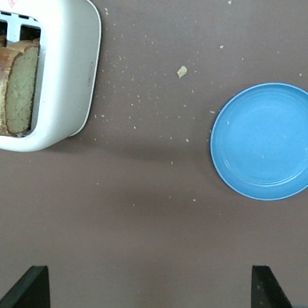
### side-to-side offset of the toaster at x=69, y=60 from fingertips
left: 4.8 in

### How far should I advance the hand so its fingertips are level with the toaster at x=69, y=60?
about 11.3 in

